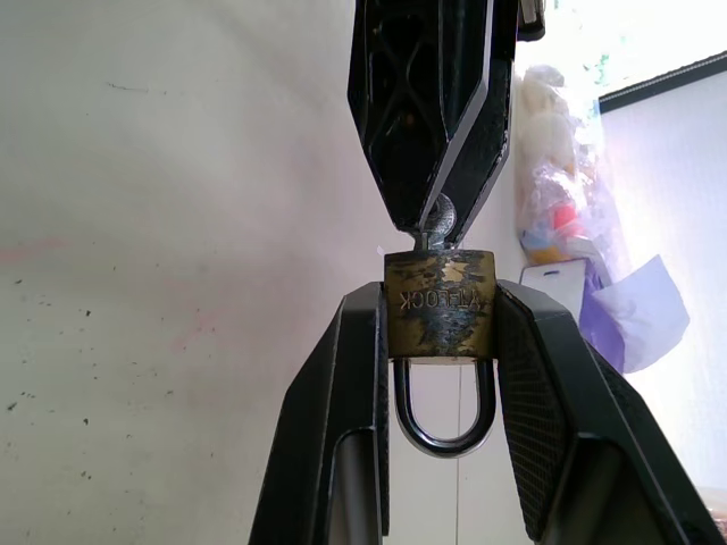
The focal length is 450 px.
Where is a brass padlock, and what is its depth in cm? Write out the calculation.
Location: (441, 300)
Edges: (440, 250), (440, 357)
Apparent span = 357 - 250 = 107 px
True span ~ 2.2 cm
Depth = focal length * true span / apparent span = 450 * 2.2 / 107 = 9.3 cm
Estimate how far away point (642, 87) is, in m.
0.821
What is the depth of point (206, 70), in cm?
16.2
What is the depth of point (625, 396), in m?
0.062
